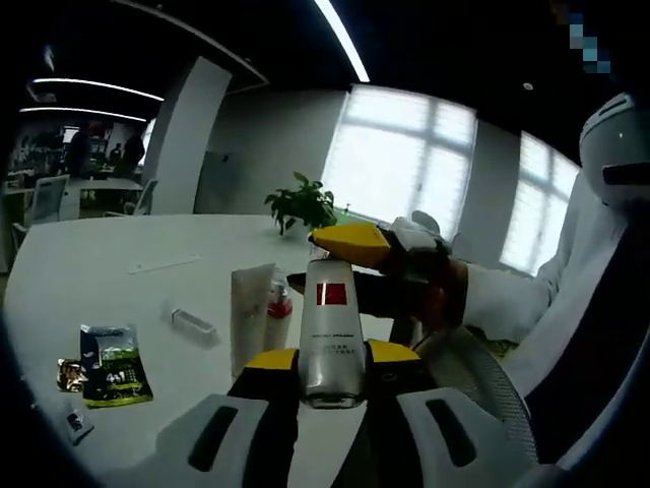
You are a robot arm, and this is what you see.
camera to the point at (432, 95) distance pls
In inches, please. Around 83.5 inches
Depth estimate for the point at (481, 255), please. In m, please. Around 2.108 meters
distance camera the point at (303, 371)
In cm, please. Around 8.1 centimeters
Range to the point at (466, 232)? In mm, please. Around 2161 millimeters
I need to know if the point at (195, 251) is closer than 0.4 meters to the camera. No
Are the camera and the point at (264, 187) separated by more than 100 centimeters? Yes
